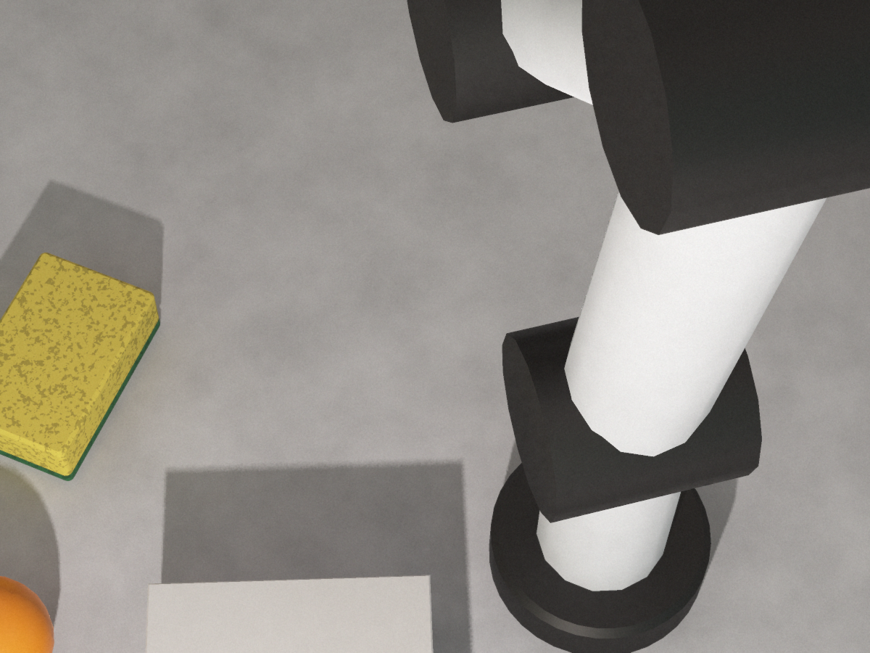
Prompt: In this image, which is closer: the sponge at (67, 360) or the spot at pixel (741, 211)?
Response: the spot at pixel (741, 211)

Prompt: What is the distance between the camera and the spot at pixel (140, 44)?
Response: roughly 1233 mm

Prompt: For the log: distance between the sponge at (67, 360) and the spot at pixel (66, 524)?
Response: roughly 91 mm

Prompt: Need depth of the spot at pixel (392, 225) from the camera.
Response: roughly 1169 mm

Prompt: Is the camera more than 510 mm away from the spot at pixel (66, 524)? True or false?
Response: true

Prompt: In this picture, how far from the camera is the spot at pixel (129, 270)?
Response: roughly 1151 mm

Prompt: how far away is the spot at pixel (140, 44) from the spot at pixel (841, 197)
Response: roughly 447 mm

Prompt: What is the depth value of the spot at pixel (841, 197)?
Response: roughly 1182 mm

